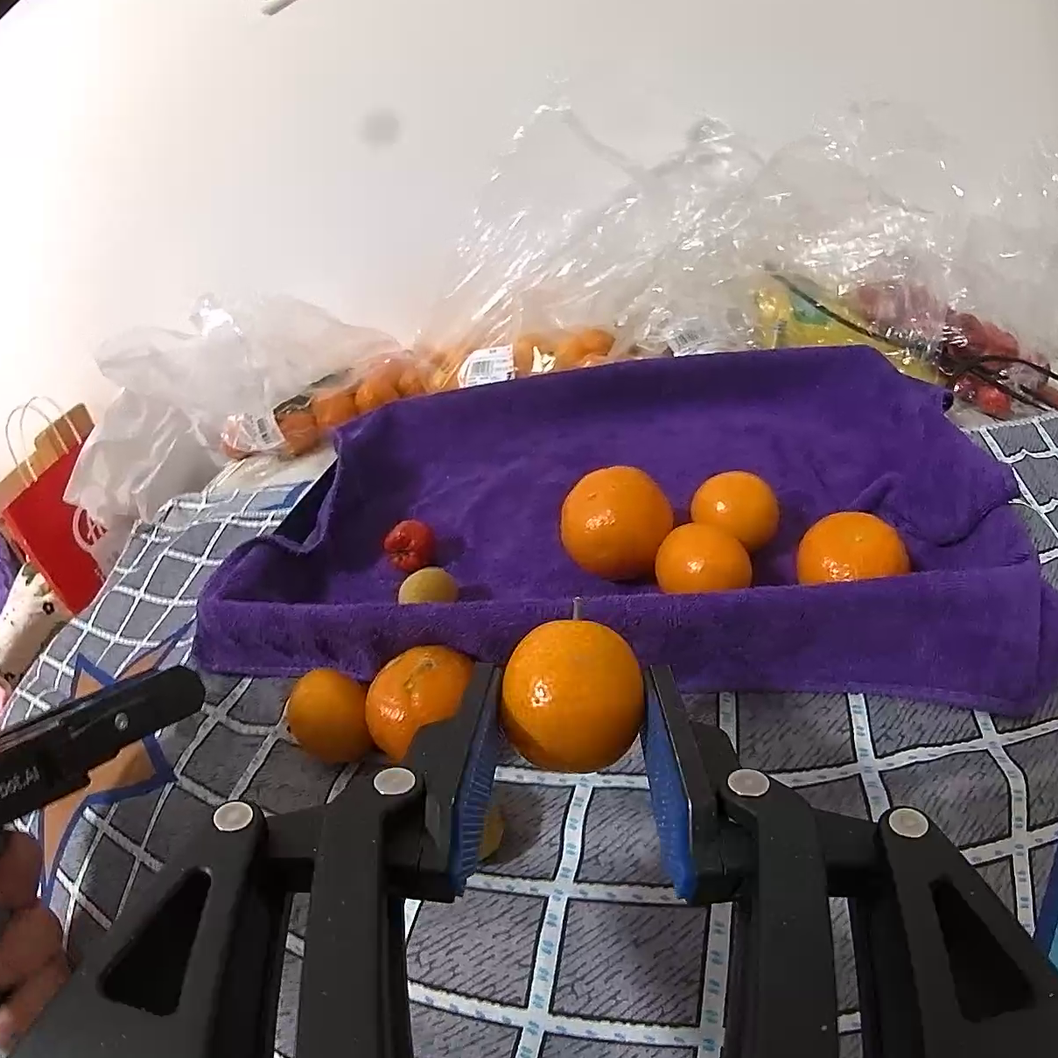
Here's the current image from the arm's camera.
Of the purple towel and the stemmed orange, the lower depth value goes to the stemmed orange.
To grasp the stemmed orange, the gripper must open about 29 mm.
